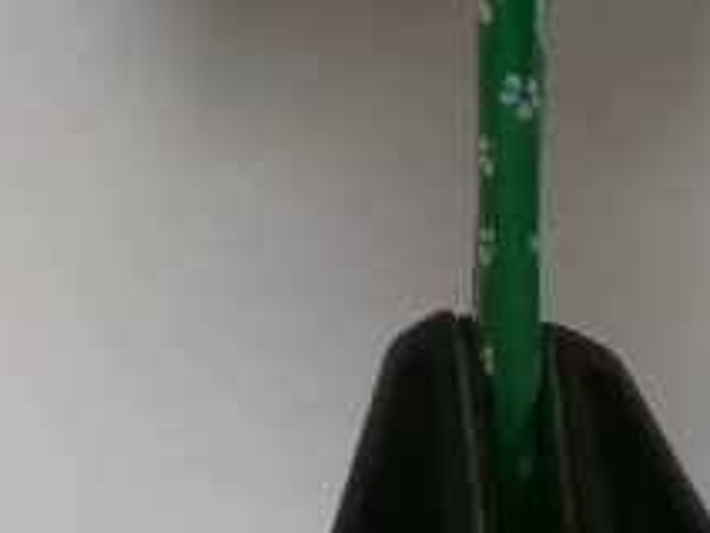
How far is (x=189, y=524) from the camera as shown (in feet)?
0.754

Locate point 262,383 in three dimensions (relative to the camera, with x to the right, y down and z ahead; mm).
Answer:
(-18, 24, 221)

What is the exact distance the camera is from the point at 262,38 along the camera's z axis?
0.673 ft

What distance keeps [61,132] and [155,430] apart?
0.203 ft

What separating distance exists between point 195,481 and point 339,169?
72 millimetres

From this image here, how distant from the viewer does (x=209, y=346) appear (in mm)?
221

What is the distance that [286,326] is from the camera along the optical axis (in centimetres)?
21.8

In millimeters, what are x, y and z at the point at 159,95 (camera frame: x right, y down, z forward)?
(-36, -31, 210)

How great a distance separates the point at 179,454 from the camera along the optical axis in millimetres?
226

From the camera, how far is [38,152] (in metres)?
0.213

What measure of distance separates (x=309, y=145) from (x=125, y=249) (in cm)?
4.2

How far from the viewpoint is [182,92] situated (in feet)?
0.686

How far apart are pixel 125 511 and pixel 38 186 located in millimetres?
70

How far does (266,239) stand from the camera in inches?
8.44
